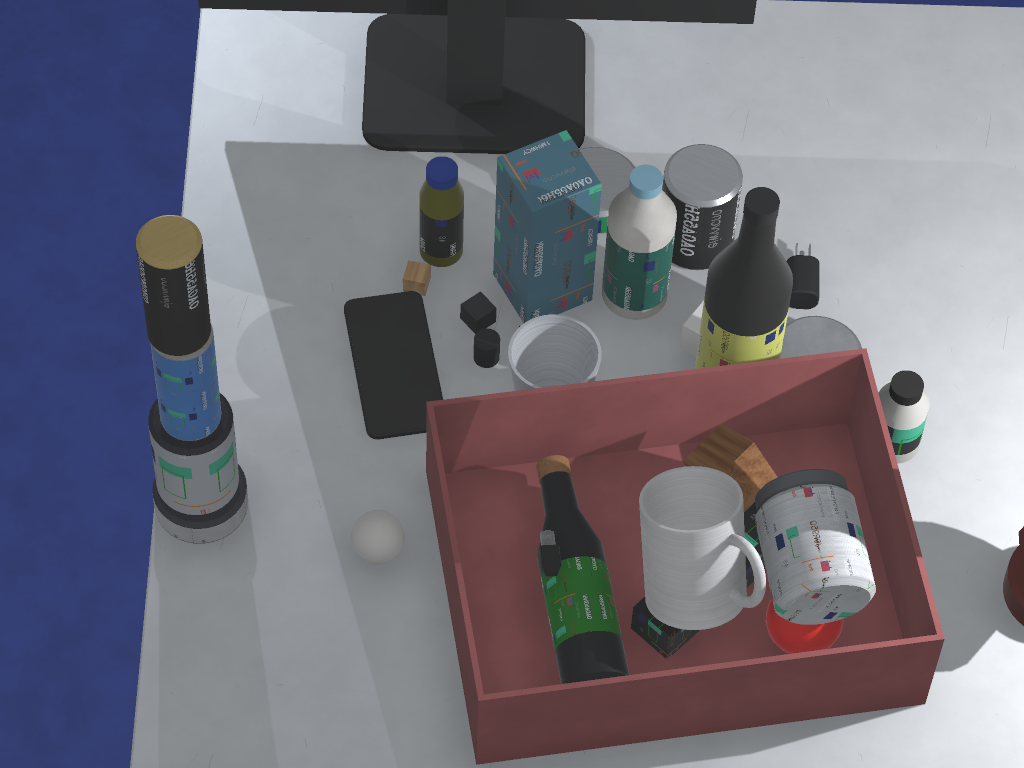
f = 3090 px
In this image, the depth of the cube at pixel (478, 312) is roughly 2.9 m.
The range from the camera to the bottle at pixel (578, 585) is 2.7 m.
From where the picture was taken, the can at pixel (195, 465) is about 2.7 m away.
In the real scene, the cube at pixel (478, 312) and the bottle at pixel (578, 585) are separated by 0.3 m, point to point.
